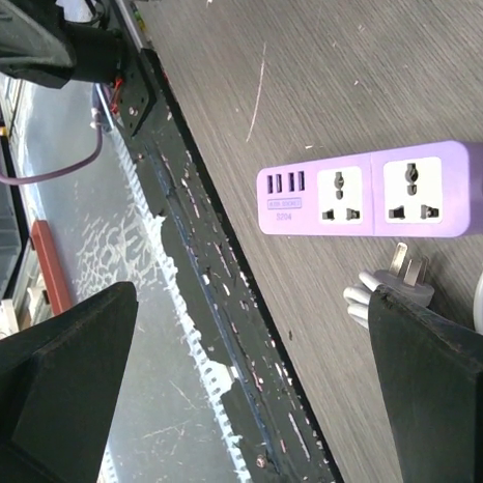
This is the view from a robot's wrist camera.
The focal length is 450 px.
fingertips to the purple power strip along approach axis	9.1 cm
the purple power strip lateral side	right
